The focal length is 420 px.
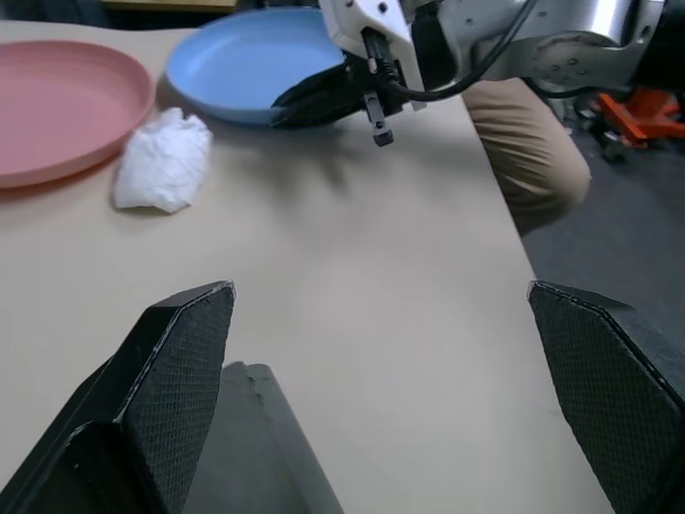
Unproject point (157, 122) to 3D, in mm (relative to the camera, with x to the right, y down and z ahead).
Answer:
(-132, -98, 302)

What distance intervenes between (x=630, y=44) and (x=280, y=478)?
31.4cm

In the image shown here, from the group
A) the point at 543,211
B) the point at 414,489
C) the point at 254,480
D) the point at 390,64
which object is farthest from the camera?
the point at 543,211

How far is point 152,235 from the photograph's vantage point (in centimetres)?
27.2

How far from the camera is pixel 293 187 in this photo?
30.9 centimetres

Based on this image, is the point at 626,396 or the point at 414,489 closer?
the point at 626,396

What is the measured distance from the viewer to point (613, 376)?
70mm

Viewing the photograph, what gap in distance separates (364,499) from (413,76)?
24.8 cm

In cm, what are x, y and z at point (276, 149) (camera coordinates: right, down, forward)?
(-5.2, -8.7, 33.5)

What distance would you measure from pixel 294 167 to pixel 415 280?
132 millimetres

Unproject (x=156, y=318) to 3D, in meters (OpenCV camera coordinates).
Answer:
(-0.033, 0.011, 0.075)

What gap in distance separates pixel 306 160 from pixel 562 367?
272 mm

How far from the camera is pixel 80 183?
0.298 meters

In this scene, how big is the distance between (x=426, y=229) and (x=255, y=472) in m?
0.191

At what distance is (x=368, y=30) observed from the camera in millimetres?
245

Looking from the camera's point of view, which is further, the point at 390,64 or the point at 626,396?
the point at 390,64

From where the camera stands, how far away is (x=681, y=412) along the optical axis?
5.6 cm

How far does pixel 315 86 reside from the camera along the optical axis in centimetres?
31.6

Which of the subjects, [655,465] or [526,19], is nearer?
[655,465]

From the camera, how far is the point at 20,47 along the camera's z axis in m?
0.364

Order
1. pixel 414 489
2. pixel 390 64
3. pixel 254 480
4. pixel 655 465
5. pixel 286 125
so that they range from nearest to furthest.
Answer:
pixel 655 465
pixel 254 480
pixel 414 489
pixel 390 64
pixel 286 125

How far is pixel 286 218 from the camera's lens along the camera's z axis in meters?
0.288

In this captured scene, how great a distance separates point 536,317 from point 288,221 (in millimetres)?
209
